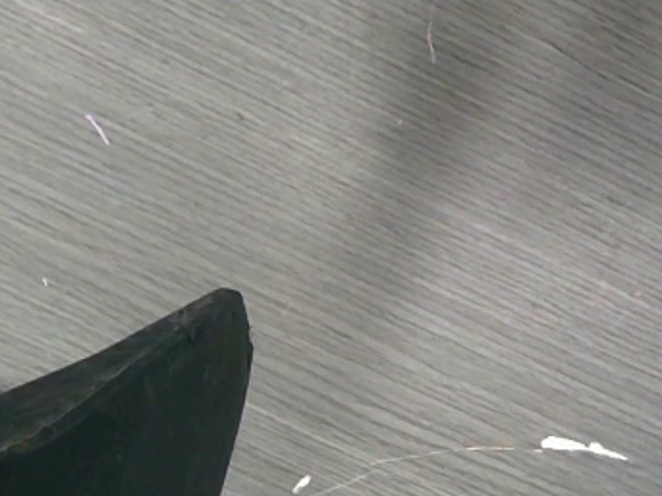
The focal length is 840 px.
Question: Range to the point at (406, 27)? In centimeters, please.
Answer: 21.4

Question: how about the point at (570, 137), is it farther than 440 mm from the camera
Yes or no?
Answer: No

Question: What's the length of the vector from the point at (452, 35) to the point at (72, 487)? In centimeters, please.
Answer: 15.1

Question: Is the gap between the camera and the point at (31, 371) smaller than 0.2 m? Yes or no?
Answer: No

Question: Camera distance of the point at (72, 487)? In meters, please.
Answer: 0.097

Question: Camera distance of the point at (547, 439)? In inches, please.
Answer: 9.8

